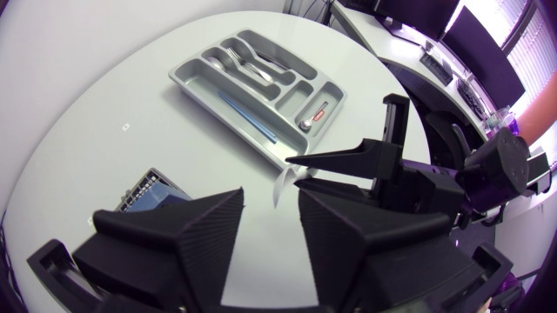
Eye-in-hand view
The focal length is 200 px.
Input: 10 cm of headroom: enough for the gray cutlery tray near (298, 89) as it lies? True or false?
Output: True.
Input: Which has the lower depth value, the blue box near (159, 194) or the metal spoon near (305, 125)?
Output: The blue box.
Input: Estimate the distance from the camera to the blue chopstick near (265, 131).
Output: About 41.6 cm.
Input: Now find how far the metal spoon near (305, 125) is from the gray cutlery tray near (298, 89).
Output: About 10.6 cm.
